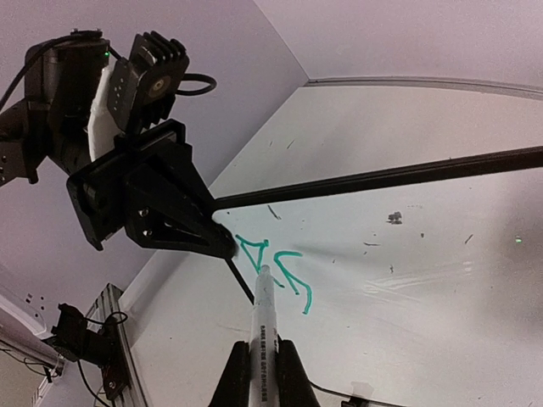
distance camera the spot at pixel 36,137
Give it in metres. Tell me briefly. The depth of the spot at pixel 36,137 is 0.19 metres.
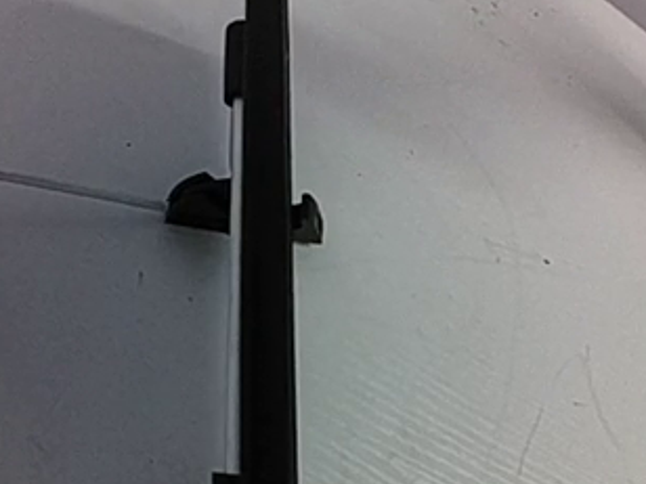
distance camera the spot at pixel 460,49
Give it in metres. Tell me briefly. The depth of the spot at pixel 460,49 is 0.48 metres.
